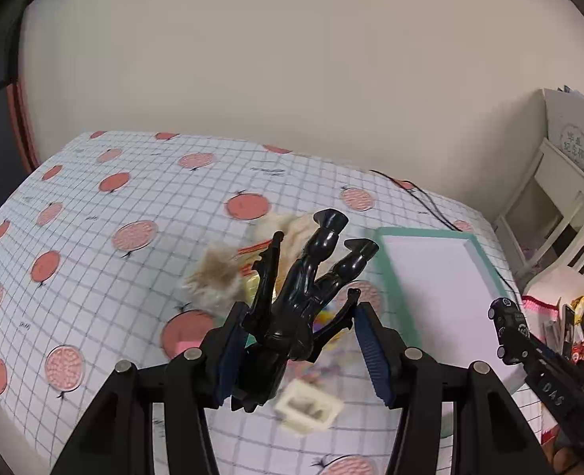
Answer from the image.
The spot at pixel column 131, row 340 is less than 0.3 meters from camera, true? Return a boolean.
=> True
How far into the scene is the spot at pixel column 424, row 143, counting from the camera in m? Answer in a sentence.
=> It's 0.477 meters away.
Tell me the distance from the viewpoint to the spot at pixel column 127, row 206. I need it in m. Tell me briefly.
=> About 0.338 meters.
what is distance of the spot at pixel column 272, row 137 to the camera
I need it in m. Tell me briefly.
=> Close to 0.550 meters.
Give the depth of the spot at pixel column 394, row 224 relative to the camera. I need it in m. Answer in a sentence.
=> It's about 0.398 meters away.
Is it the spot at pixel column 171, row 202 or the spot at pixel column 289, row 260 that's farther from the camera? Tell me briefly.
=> The spot at pixel column 171, row 202.
